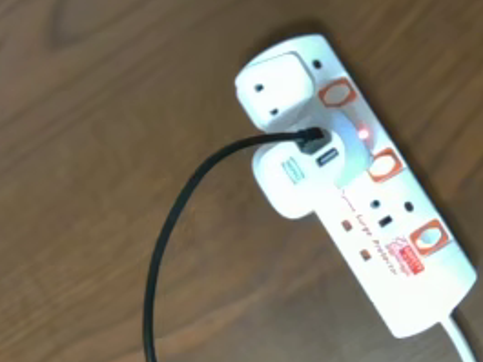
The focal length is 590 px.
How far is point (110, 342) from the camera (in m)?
0.454
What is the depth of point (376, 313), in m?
0.405
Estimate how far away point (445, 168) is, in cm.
38.9
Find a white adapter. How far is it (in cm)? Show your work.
Location: (345, 181)
Endpoints: (256, 56), (431, 325)
Size in the image = √((431 − 256)² + (325 − 56)²) = 321 px
Actual size ≈ 20.4 cm
Depth = focal length × actual size ÷ size in the image = 590 × 20.4 ÷ 321 = 37.5 cm
